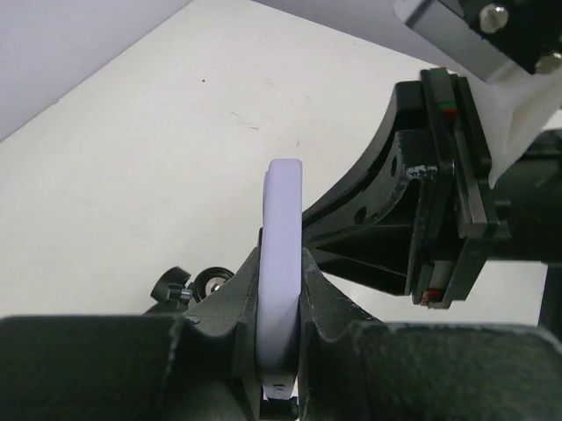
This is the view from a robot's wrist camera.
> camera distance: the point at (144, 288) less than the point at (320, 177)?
Yep.
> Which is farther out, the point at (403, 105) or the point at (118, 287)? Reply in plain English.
The point at (118, 287) is the farther one.
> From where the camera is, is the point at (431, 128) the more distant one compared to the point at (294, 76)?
Nope.
